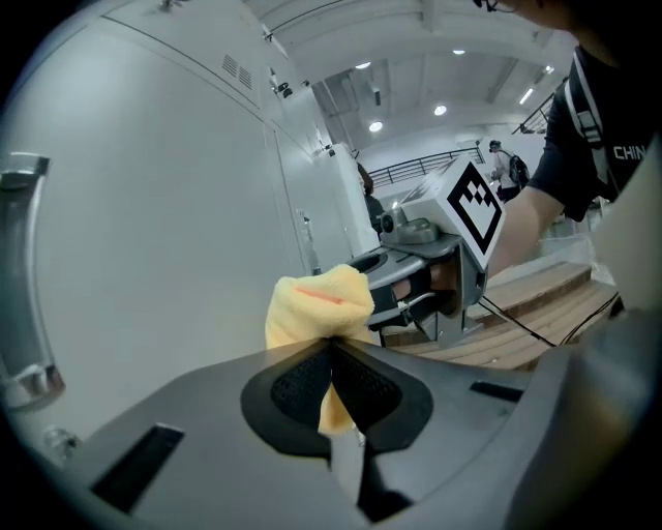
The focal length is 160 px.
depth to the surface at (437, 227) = 100mm.
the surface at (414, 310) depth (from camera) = 121mm.
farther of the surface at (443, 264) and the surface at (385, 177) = The surface at (385, 177).
